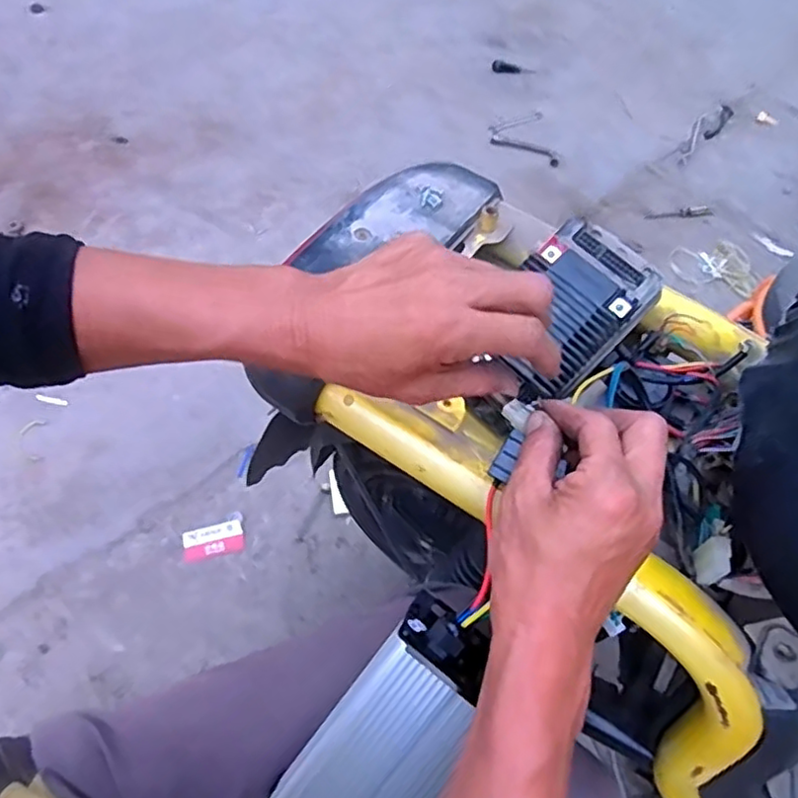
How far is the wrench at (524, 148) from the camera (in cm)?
150.2
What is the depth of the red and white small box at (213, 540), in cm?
99.8
